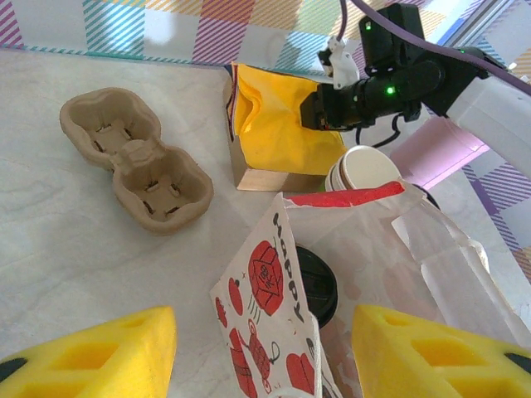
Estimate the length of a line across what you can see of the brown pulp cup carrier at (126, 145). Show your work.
Physical size: about 21.4 cm
Opposite edges: (82, 94), (191, 220)
Size in pixels = sqrt((191 - 82)^2 + (220 - 94)^2) = 167 px
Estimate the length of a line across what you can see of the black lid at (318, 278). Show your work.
Physical size: about 6.8 cm
Opposite edges: (313, 253), (328, 321)
Size in pixels = sqrt((328 - 313)^2 + (321 - 253)^2) = 70 px
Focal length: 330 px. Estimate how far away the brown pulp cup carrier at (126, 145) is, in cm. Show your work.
Depth = focal length * physical size / size in pixels = 330 * 21.4 / 167 = 42.3 cm
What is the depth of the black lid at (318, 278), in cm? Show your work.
Depth = focal length * physical size / size in pixels = 330 * 6.8 / 70 = 32.1 cm
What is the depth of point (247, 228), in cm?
47.2
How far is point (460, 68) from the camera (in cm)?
33.4
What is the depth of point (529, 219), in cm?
67.8
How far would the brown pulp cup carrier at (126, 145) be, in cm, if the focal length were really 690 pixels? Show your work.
Depth = focal length * physical size / size in pixels = 690 * 21.4 / 167 = 88.4 cm
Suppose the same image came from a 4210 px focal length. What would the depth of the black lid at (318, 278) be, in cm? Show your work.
Depth = focal length * physical size / size in pixels = 4210 * 6.8 / 70 = 409.0 cm
